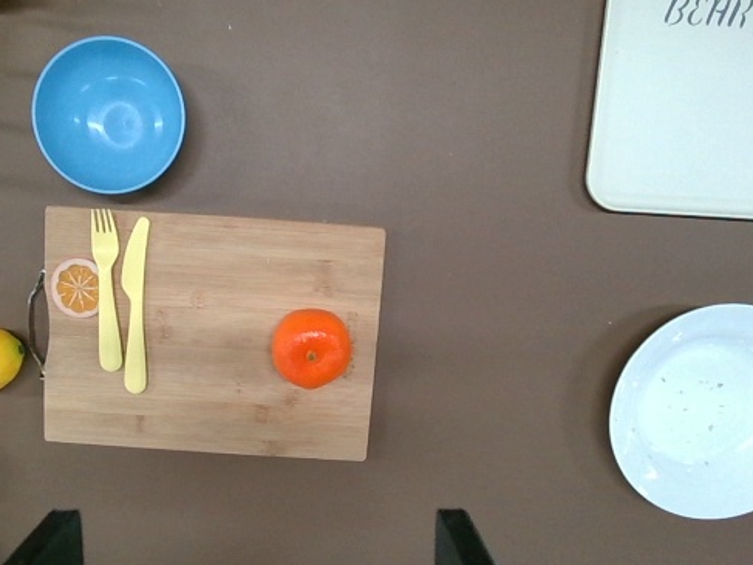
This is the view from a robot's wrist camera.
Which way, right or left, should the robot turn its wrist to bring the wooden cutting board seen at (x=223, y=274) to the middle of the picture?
Left
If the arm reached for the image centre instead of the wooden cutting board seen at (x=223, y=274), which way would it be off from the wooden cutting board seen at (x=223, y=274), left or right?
Right
